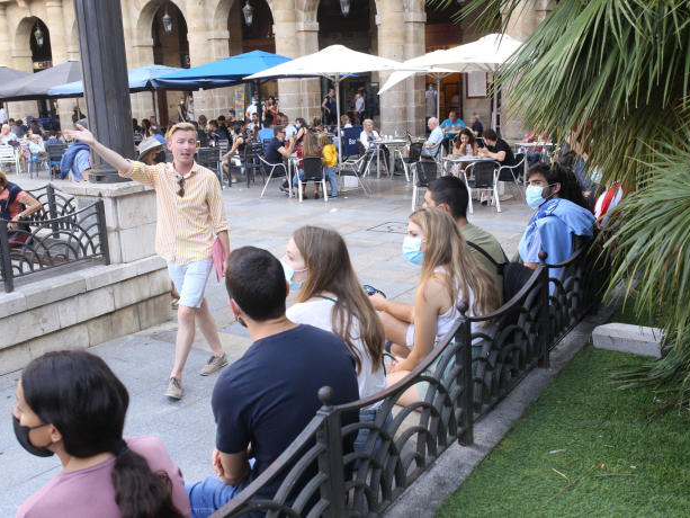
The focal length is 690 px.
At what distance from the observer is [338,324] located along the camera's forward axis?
314cm

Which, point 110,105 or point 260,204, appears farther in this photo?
point 260,204

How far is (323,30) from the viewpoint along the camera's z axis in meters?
26.9

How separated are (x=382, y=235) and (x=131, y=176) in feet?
17.1

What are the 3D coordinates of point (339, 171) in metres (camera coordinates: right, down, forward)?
(-0.12, -1.77, 14.03)

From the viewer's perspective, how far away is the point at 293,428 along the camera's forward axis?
2.42 metres

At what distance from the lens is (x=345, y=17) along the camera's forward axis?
25.8 meters

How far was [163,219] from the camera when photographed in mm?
4867

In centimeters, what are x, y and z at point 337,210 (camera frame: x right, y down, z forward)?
(-14, -84, 1181)

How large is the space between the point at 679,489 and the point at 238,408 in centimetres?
227

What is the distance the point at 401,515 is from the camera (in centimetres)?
316

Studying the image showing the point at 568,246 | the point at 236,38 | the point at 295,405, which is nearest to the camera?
the point at 295,405

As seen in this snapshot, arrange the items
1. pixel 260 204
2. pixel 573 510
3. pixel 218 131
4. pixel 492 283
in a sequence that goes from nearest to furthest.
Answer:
pixel 573 510 → pixel 492 283 → pixel 260 204 → pixel 218 131

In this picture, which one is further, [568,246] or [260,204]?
[260,204]

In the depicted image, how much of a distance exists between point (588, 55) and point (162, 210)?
9.77 ft

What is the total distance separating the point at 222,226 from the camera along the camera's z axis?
16.1 feet

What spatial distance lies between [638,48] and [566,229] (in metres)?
2.29

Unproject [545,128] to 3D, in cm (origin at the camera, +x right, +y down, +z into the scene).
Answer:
(108, -70, 375)

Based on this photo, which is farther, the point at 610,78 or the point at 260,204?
the point at 260,204

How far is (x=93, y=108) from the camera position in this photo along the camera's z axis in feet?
19.3

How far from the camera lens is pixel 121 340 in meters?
6.02

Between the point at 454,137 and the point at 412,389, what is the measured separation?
12.1 m

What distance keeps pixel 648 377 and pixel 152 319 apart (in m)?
4.23
